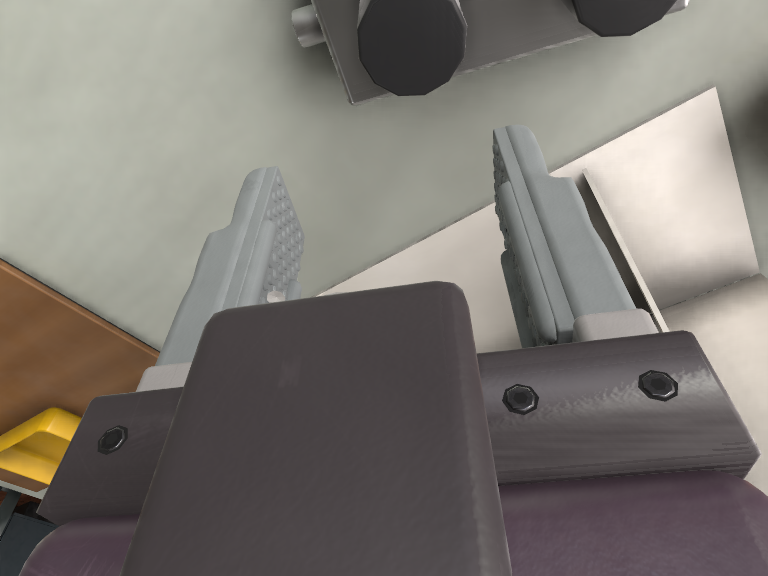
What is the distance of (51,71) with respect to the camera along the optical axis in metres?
0.296

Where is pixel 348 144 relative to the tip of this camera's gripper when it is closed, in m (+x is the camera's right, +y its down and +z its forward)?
(-0.025, -0.063, 0.175)

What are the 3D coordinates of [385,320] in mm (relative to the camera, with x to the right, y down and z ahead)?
(0, 3, 53)

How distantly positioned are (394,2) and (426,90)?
0.121ft

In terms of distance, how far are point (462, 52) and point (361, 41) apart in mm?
41

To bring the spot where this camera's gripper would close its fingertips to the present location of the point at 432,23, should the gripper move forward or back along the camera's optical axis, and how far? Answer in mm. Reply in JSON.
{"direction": "forward", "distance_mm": 40}

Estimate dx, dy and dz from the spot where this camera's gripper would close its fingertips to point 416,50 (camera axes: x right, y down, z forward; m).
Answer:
(0.011, -0.065, 0.047)

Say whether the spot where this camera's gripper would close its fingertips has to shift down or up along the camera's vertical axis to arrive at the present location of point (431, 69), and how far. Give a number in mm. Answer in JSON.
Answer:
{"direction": "up", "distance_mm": 59}

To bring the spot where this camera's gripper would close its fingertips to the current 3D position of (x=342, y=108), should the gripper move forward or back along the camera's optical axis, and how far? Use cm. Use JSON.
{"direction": "forward", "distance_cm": 15.8}

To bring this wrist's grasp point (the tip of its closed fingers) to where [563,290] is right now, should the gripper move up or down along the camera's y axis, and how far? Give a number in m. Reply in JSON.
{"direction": "down", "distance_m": 0.032}

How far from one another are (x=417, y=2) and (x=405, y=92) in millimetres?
35

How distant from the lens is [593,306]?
0.089 m

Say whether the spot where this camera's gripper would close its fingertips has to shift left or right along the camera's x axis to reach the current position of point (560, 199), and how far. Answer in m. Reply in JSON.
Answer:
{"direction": "right", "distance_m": 0.037}

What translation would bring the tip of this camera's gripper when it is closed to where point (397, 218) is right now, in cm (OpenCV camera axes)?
(0.8, -2.1, 21.9)

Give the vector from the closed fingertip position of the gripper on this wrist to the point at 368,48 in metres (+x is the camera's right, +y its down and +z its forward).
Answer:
(-0.008, -0.065, 0.046)

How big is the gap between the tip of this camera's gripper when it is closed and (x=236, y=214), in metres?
0.048

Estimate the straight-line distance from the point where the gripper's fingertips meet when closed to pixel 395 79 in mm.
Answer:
79

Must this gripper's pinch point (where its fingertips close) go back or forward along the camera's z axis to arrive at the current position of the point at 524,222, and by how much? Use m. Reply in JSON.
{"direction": "back", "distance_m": 0.045}

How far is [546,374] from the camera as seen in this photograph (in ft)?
0.230

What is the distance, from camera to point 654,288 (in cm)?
42.5
